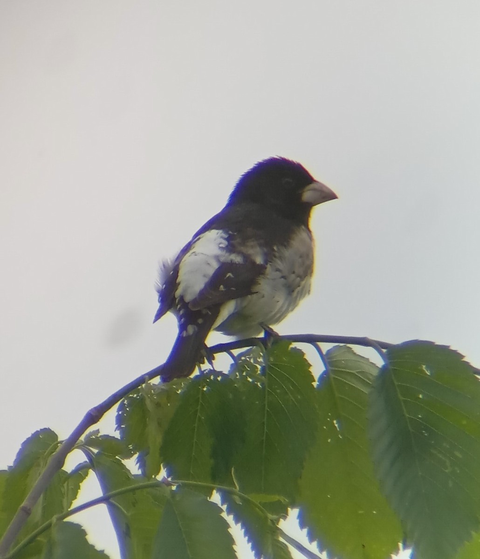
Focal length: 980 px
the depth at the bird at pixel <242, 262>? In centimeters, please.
Approximately 58.6 cm.

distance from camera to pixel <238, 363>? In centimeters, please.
Approximately 44.8 cm.

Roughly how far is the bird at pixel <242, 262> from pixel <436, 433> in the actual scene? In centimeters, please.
Approximately 22.6 cm.

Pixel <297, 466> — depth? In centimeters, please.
Approximately 40.9 cm.

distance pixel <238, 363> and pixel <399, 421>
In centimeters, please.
Approximately 8.9 cm.

